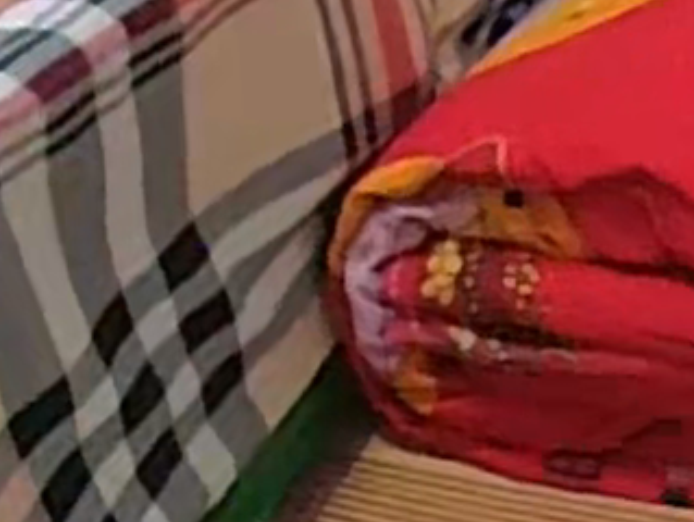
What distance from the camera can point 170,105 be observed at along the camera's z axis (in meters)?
0.834

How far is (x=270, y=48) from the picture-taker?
0.898 metres

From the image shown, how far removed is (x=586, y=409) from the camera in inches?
37.54

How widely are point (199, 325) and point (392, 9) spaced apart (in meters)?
0.244

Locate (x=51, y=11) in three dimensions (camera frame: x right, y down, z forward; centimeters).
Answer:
(-13.8, -11.6, 76.4)

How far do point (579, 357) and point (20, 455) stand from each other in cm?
35.3

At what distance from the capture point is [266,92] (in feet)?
2.953

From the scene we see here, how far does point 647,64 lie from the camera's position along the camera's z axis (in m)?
1.027

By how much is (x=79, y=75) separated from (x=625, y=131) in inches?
14.83

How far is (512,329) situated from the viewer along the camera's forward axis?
0.933 metres

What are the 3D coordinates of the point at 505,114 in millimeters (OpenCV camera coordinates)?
(99, -92, 993)

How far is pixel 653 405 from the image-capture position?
36.95 inches

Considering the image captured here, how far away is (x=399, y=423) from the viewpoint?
1.011 m

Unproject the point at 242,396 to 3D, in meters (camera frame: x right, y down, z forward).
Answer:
(-0.060, 0.079, 0.932)

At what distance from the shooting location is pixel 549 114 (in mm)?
989

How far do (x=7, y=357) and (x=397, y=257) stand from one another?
0.995ft

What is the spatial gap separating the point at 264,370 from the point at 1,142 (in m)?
0.296

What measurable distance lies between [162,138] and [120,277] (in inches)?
3.04
